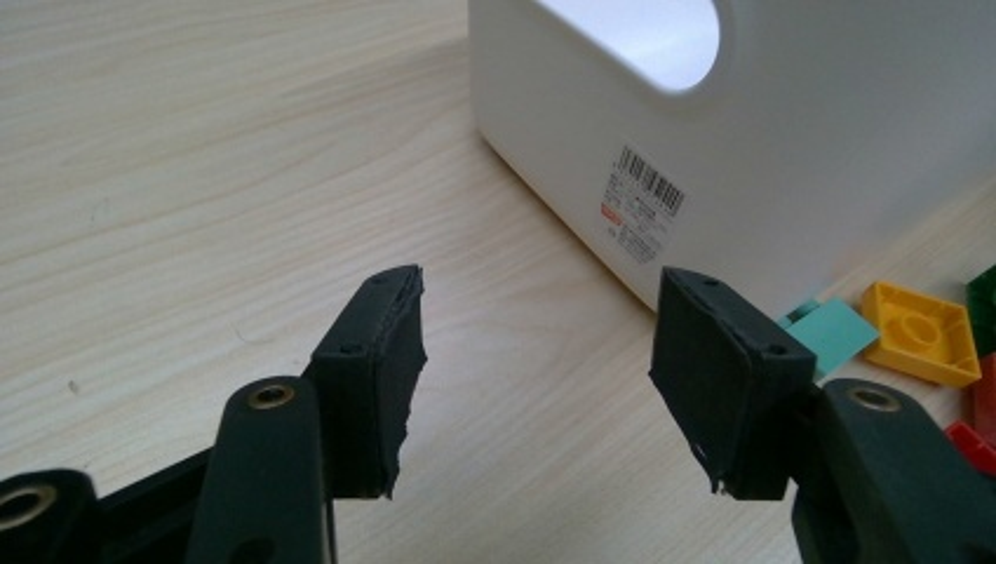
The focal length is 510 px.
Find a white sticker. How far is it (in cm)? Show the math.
Pixel: (642, 200)
Edges: (608, 183), (667, 233)
Apparent size = √((667 − 608)² + (233 − 183)²) = 77 px
Real size ≈ 2.5 cm
Depth = focal length × real size ÷ apparent size = 510 × 2.5 ÷ 77 = 16.6 cm
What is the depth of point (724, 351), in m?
0.08
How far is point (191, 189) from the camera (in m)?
0.22
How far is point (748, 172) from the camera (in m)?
0.12
